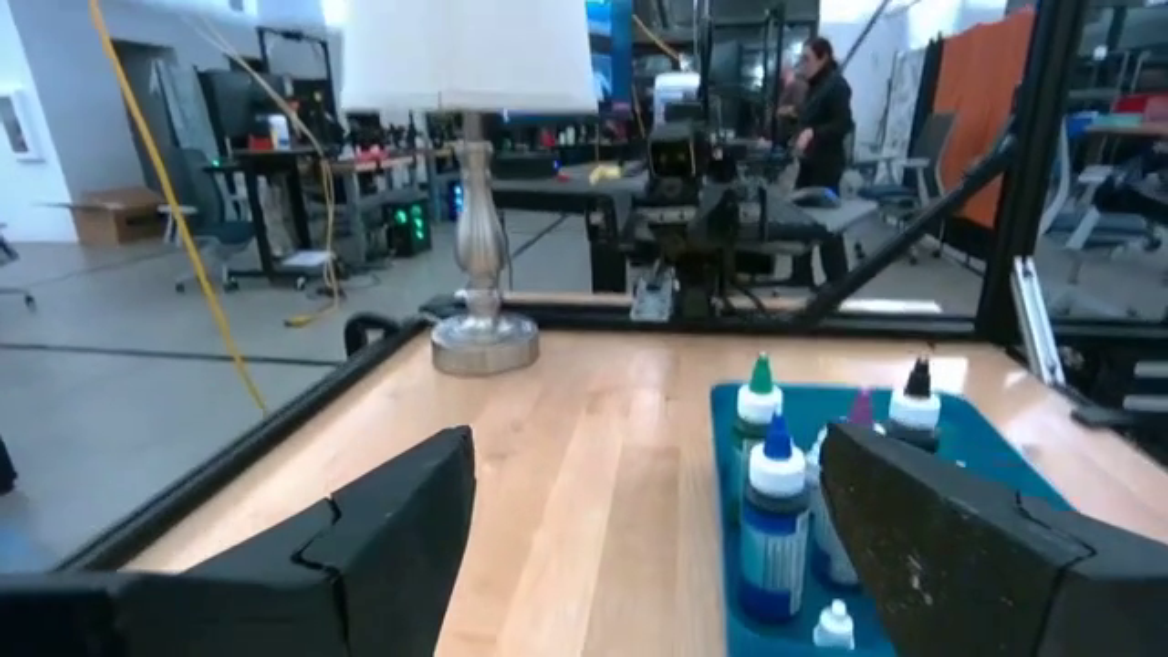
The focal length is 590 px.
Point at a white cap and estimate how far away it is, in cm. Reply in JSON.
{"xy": [776, 475], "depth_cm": 29.0}
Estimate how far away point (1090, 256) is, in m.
3.494
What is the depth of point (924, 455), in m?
0.087
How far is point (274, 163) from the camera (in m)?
3.502
